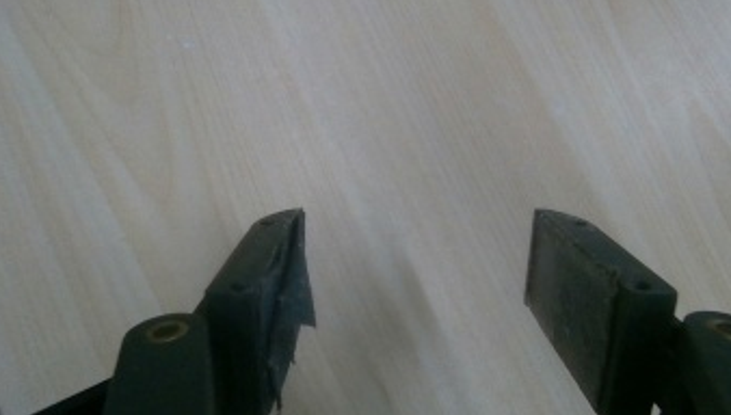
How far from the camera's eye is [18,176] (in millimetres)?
116

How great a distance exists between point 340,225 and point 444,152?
0.115ft

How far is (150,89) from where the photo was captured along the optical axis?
12.4cm

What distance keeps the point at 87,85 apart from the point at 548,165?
125 millimetres

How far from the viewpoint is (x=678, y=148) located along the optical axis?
0.438ft

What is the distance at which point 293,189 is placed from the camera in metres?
0.123

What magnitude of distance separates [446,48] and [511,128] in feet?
0.096

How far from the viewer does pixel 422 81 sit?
13.2 centimetres

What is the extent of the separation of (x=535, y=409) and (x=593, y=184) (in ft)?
0.207

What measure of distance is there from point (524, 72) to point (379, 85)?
0.042 meters

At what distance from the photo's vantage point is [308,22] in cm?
13.1

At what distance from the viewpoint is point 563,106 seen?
13.3cm

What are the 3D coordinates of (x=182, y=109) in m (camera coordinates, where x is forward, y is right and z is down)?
(0.124, -0.048, -0.026)

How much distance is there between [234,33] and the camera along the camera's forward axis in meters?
0.129

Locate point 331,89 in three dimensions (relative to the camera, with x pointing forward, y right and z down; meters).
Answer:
(0.129, -0.009, -0.032)

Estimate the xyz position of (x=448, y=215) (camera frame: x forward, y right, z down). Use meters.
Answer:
(0.127, 0.023, 0.002)

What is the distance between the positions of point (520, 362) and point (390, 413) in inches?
1.43

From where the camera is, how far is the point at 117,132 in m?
0.121
